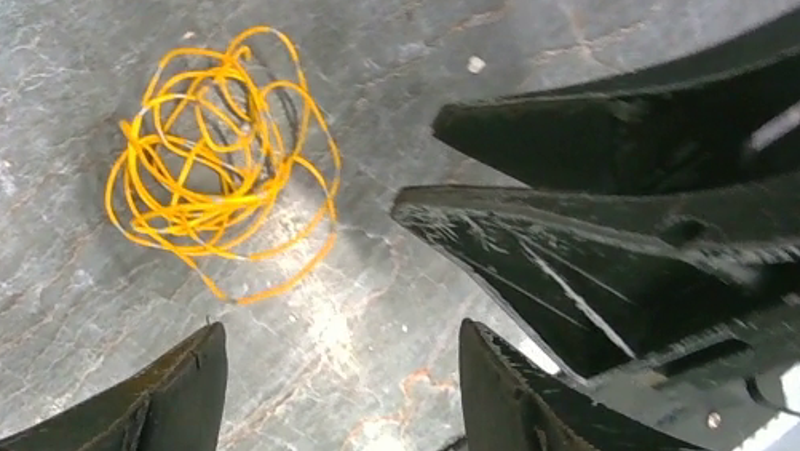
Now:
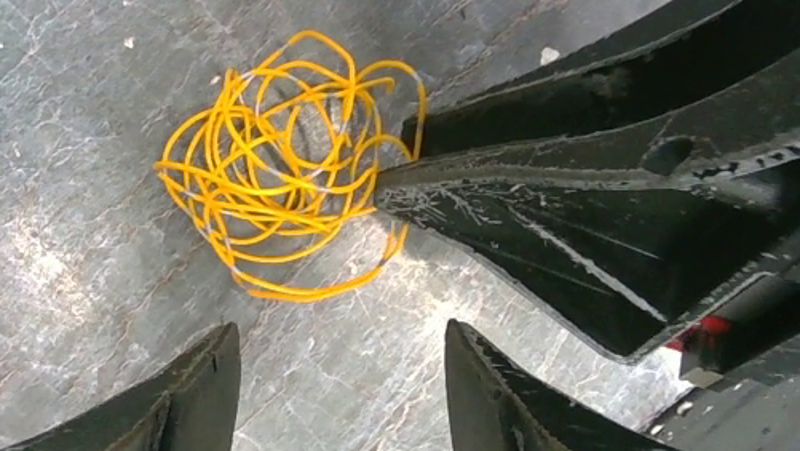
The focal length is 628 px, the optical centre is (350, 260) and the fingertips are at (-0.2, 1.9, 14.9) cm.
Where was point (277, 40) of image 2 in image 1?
[247, 10]
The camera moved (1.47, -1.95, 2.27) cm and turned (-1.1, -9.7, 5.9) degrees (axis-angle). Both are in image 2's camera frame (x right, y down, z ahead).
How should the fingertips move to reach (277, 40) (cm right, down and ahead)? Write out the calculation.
In image 1: (247, 10)
Lens distortion: small
Corrected for the turn = (247, 10) rotated by (1.1, 9.7, -5.9) degrees = (328, 7)
Shift in x = 328 - 277 = 51 px
Pixels from centre = 328 - 350 = -22 px
Depth = (focal length * move right - pixels from centre * move ahead) / shift = (628 * 1.47 - (-22) * 2.27) / 51 = (923.16 - (-49.94)) / 51 = 973.1 / 51 = 19.1 cm
Right of the camera = (x - centre x) * depth / focal length = (277 - 350) * 19.1 / 628 = -2.2 cm
Down from the camera = (y - centre y) * depth / focal length = (40 - 260) * 19.1 / 628 = -6.7 cm
From the fingertips = (right, down, depth) - fingertips = (-2.2, -6.7, 19.1) - (-0.2, 1.9, 14.9) = (-2.0, -8.6, 4.2) cm
Is that point where the fingertips would close? no
